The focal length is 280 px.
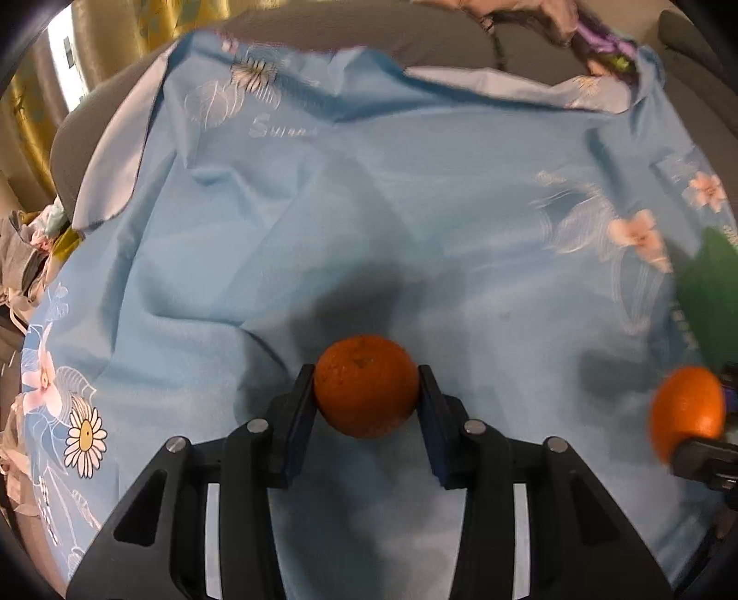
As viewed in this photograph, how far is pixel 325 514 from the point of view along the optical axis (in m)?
0.10

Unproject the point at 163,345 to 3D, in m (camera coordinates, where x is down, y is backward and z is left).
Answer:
(0.024, -0.126, 0.115)

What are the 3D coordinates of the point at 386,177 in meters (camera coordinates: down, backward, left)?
(-0.104, -0.220, -0.014)

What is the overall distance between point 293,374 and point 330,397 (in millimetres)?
42

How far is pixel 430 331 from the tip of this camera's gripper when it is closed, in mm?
45

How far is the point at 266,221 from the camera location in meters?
0.19

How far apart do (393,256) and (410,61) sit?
34.9 centimetres

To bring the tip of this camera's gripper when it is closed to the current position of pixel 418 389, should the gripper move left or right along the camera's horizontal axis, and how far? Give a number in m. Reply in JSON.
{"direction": "right", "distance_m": 0.019}

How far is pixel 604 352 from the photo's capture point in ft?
0.46

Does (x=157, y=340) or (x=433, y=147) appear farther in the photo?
(x=433, y=147)

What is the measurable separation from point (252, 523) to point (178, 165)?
0.34m

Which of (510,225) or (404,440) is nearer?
(404,440)

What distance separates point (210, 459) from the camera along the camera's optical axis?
0.07 meters

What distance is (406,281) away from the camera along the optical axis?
0.14 meters

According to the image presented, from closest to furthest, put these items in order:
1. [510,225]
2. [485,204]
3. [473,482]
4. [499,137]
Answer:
[473,482] < [510,225] < [485,204] < [499,137]

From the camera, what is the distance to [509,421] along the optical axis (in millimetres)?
127

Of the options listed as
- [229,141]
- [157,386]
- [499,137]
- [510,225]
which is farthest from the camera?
[499,137]

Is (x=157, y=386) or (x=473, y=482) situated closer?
(x=473, y=482)

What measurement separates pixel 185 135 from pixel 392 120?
0.842 ft

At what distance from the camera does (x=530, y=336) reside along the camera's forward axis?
15.2 cm

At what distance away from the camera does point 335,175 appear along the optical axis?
0.613 feet

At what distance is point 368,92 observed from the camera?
285 millimetres

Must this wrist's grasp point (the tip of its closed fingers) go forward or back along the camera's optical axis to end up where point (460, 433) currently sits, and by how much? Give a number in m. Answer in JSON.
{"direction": "back", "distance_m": 0.055}

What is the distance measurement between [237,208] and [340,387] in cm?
18.8

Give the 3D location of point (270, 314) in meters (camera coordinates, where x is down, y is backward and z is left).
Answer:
(0.006, -0.132, 0.049)

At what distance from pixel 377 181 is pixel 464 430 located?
196mm

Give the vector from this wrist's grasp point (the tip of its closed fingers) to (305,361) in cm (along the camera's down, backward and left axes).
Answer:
(-0.6, -0.2, 3.1)
